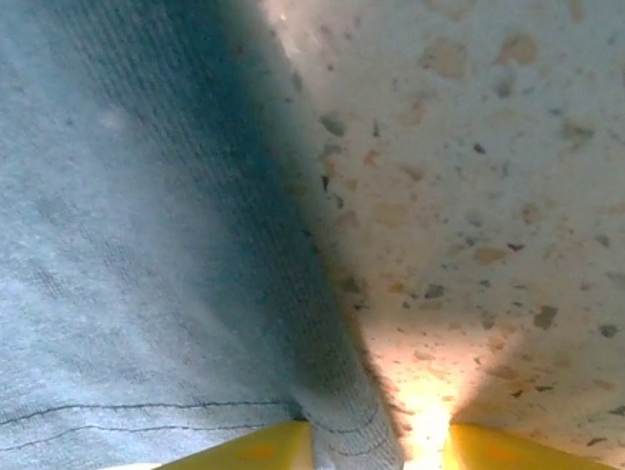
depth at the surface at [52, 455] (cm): 11.3
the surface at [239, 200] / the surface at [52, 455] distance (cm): 8.2
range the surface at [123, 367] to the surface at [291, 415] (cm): 2.9
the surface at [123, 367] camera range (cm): 9.4
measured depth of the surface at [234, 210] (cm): 6.1
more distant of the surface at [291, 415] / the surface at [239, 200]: surface at [291, 415]
